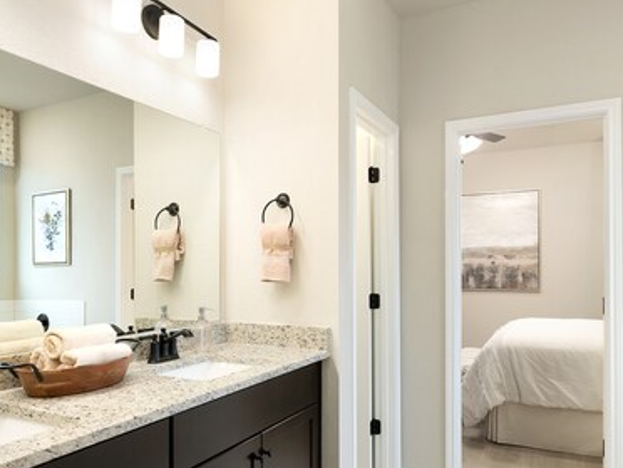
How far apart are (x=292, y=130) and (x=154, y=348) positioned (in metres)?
1.15

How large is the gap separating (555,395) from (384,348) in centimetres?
134

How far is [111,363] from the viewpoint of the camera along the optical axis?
5.18 feet

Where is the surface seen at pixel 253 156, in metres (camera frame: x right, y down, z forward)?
(-0.28, -0.37, 2.51)

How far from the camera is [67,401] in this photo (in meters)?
1.43

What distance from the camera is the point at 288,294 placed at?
2.36 m

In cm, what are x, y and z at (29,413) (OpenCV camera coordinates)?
(-78, 49, 134)

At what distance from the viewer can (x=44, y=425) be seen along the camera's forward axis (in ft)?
4.36

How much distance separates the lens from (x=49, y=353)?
1517 millimetres

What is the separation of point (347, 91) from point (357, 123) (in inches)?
13.7

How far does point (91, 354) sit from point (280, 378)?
2.42 feet

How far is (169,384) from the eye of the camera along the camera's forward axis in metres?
1.65

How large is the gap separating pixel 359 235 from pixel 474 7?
1.42 meters

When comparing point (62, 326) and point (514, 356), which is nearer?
point (62, 326)

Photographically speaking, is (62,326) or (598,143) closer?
(62,326)

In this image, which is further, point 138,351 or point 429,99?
point 429,99

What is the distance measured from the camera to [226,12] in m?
2.65

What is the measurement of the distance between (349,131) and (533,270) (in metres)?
4.22

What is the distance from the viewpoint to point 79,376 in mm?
1487

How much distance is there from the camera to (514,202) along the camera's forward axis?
19.6 ft

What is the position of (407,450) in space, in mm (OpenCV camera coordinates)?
(572, 1291, 2973)

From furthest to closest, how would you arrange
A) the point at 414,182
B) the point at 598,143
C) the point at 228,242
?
the point at 598,143, the point at 414,182, the point at 228,242

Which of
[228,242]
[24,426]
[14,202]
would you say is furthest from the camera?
[228,242]
